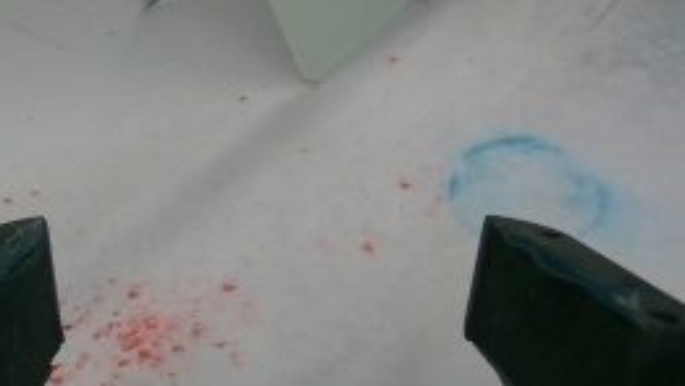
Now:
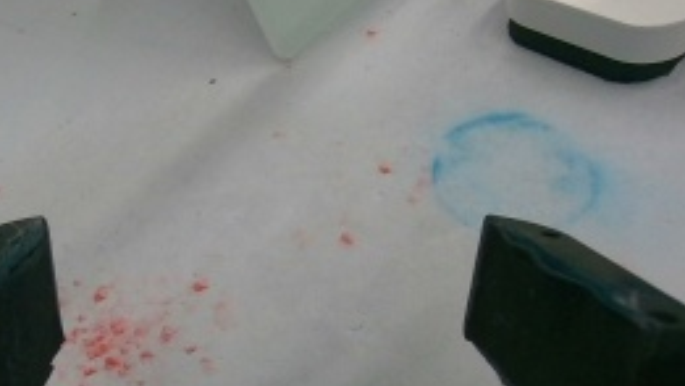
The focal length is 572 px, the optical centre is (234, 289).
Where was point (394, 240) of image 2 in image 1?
[414, 249]
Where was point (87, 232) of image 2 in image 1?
[122, 234]
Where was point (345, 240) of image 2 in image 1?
[366, 248]
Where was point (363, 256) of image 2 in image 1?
[384, 263]
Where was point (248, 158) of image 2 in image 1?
[275, 171]
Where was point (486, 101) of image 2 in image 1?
[501, 125]
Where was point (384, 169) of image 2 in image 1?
[404, 184]
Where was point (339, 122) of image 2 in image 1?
[363, 140]
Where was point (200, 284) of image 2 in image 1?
[230, 285]
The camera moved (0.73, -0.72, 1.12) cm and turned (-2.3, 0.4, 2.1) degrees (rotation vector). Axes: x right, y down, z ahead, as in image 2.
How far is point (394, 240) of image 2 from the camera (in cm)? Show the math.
Same point in image 1: (414, 249)
Lens distortion: small
With the camera's turn undone = (414, 249) rotated by (2.3, -0.4, -2.1) degrees = (408, 219)
Disparity in y = 219 - 240 = -21 px
Pixels from centre = 219 - 289 = -70 px
Depth = (focal length × move down - pixels from centre × move ahead) / disparity = (572 × (-0.72) - (-70) × 1.12) / (-21) = (-411.84 - (-78.4)) / (-21) = -333.44 / (-21) = 15.9 cm
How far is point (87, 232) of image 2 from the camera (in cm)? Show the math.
Same point in image 1: (122, 234)
Lens distortion: small
With the camera's turn undone = (122, 234) rotated by (2.3, -0.4, -2.1) degrees = (115, 215)
Disparity in x = 115 - 87 = 28 px
Pixels from centre = 115 - 234 = -119 px
Depth = (focal length × move right - pixels from centre × move ahead) / disparity = (572 × 0.73 - (-119) × 1.12) / 28 = (417.56 - (-133.28)) / 28 = 550.84 / 28 = 19.7 cm
